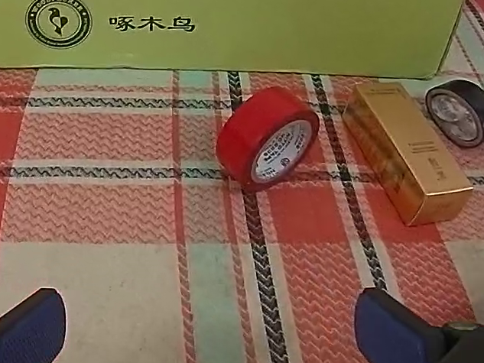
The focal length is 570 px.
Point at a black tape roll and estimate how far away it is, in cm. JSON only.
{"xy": [461, 114], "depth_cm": 29.9}
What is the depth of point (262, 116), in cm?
24.1
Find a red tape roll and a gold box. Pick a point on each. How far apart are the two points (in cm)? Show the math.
Red tape roll: at (268, 138), depth: about 24.2 cm
Gold box: at (406, 150), depth: about 26.2 cm
Offset across the image: about 7.0 cm
Depth offset = 26.2 - 24.2 = 2.0 cm
Straight-line distance = sqrt(offset across the image^2 + depth offset^2) = sqrt(7.0^2 + 2.0^2) = 7.3 cm
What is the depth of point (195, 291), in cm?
22.5
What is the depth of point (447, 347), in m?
0.098
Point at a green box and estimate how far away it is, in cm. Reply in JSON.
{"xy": [216, 16], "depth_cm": 30.1}
